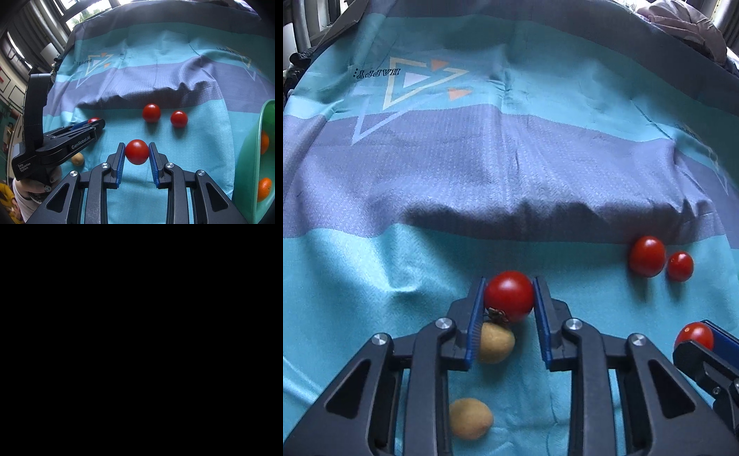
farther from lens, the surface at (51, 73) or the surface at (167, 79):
The surface at (51, 73)
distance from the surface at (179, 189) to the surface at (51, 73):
0.884 m
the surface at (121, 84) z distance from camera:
0.230 m
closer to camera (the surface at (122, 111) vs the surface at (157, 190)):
The surface at (157, 190)
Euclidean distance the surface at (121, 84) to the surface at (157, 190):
0.217 m
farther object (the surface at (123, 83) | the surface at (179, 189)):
The surface at (123, 83)
